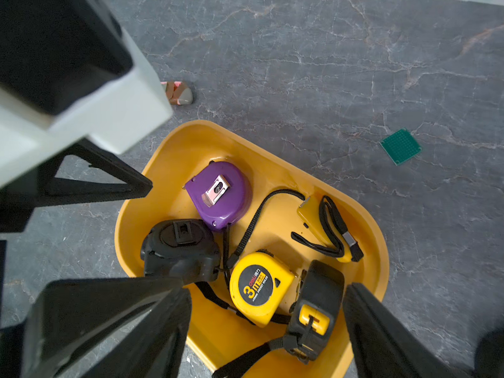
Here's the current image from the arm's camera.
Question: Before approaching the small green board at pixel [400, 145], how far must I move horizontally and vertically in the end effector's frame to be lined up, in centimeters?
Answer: 14.3 centimeters to the right, 2.0 centimeters up.

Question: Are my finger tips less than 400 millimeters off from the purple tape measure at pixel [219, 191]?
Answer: Yes.

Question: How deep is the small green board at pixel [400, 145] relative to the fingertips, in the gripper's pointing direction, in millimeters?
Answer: 160 millimeters.

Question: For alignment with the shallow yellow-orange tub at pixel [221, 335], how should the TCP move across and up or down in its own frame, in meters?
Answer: 0.043 meters to the left, 0.120 meters down.

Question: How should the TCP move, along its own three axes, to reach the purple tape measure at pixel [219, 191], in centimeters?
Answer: 5.5 centimeters to the left, 2.7 centimeters down, 14.9 centimeters forward.

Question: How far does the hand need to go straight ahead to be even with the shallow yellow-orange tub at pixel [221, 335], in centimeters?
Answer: 5.5 centimeters.

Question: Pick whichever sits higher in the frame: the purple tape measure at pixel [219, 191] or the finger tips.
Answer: The purple tape measure at pixel [219, 191].

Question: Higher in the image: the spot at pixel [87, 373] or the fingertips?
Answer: The fingertips.

